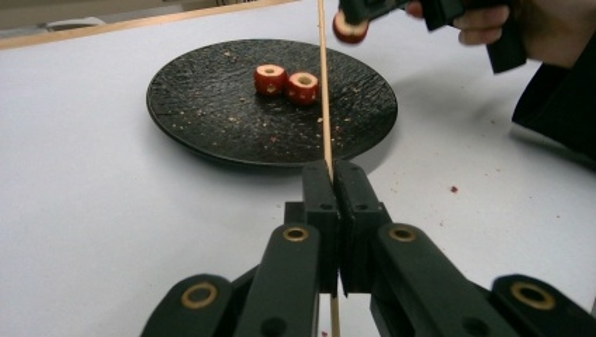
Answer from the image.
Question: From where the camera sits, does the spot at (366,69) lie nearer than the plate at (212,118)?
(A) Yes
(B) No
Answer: (B)

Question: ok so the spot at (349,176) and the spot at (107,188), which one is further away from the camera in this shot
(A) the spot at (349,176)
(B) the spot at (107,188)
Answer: (B)

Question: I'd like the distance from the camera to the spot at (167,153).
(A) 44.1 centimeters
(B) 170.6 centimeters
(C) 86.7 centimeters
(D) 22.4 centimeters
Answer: (D)

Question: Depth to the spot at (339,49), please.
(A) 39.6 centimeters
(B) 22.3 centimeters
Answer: (A)

